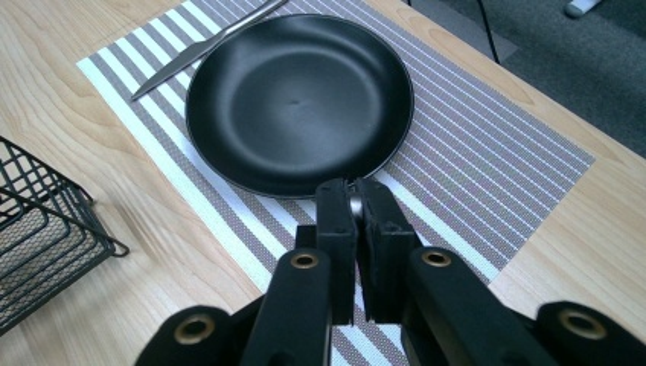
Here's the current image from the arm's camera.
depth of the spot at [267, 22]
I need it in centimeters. About 34.6 cm.
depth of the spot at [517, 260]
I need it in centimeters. About 27.0 cm.
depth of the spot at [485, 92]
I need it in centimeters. About 33.9 cm.
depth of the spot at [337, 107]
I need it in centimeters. About 32.5 cm.
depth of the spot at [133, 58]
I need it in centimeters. About 36.8 cm.
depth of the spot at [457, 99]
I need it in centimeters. About 33.6 cm.
